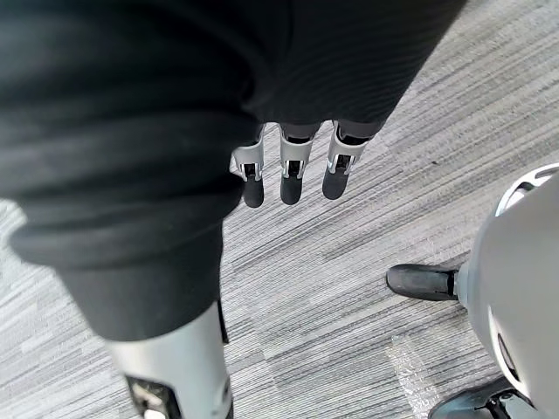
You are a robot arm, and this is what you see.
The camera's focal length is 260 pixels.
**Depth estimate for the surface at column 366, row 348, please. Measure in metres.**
Depth: 0.527 m.

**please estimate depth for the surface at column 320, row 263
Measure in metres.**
The surface at column 320, row 263 sits about 0.583 m away.

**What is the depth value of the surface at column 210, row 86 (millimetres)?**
Estimated at 46 mm.

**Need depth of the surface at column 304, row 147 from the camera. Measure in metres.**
Around 0.147 m.

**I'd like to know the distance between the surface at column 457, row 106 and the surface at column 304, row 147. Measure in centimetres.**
58.3 cm

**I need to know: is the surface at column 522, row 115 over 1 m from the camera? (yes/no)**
no

